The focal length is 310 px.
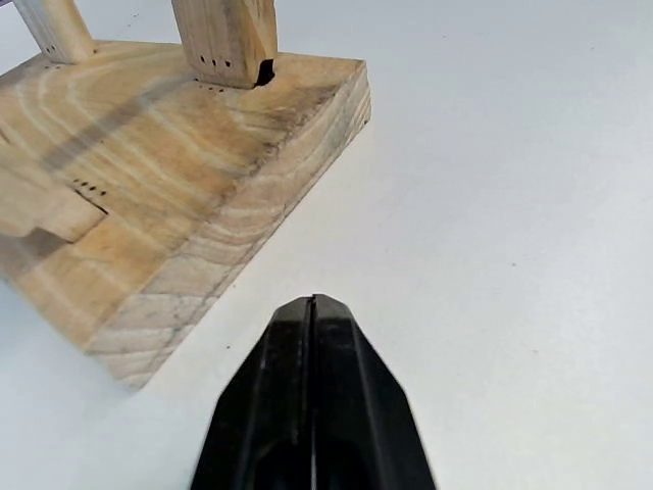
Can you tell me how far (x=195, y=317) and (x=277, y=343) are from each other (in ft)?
0.18

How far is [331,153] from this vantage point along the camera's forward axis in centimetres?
14.6

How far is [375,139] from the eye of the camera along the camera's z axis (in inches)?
5.86

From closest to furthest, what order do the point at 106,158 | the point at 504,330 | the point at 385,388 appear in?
the point at 385,388 < the point at 504,330 < the point at 106,158

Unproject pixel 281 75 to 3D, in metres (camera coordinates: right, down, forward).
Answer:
(-0.020, -0.097, 0.152)

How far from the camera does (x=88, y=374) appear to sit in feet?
0.35

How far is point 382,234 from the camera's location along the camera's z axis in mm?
121

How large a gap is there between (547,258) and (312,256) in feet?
0.27

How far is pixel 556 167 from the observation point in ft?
0.42

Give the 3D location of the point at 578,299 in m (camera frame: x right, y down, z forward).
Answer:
(0.083, 0.009, 0.100)

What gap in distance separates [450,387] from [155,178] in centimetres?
13.0

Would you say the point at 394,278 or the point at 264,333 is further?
the point at 394,278

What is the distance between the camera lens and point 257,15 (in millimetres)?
132

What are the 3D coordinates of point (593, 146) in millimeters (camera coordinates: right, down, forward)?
(116, -54, 131)

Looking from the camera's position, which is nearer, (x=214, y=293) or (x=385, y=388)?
(x=385, y=388)

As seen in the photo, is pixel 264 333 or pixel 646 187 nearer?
pixel 264 333

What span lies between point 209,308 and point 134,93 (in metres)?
0.13

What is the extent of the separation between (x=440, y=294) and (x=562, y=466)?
5.4 centimetres

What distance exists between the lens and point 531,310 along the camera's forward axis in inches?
3.92

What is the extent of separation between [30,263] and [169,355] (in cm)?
5.7

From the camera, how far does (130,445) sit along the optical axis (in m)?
0.09

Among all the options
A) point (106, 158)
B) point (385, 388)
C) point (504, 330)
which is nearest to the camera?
point (385, 388)

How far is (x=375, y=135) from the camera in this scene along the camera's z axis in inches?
5.91
